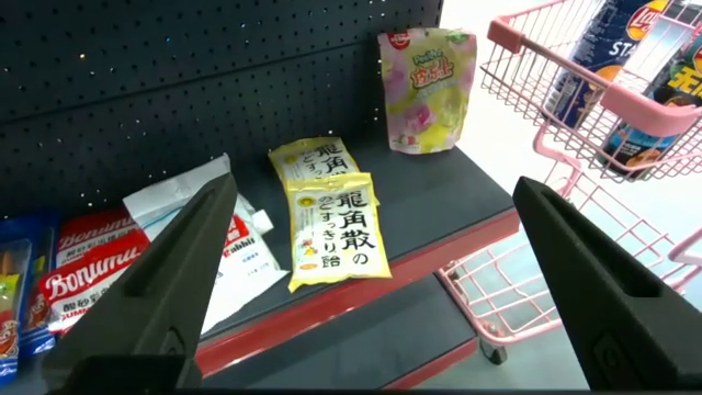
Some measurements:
Question: If the wrist turned the camera away from the cart at (494, 280), would it be turning left or right? Return JSON.
Answer: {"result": "left"}

Question: If depth keying removed only the more distant of the cart at (494, 280) and the can at (625, 18), would the can at (625, 18) stay in the picture? Return JSON.
Answer: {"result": "yes"}

